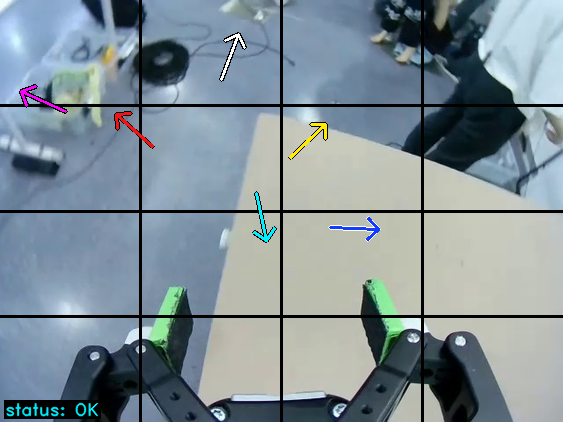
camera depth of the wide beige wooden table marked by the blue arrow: 1.5 ft.
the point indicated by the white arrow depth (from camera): 6.3 ft.
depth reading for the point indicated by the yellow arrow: 5.6 ft.
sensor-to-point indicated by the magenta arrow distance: 4.2 ft.
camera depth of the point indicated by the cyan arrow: 1.4 ft.
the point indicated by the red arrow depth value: 4.9 ft.
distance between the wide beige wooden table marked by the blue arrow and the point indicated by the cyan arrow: 0.6 ft.
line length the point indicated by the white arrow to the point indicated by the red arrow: 3.3 ft.
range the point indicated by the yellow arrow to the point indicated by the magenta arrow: 5.9 ft.
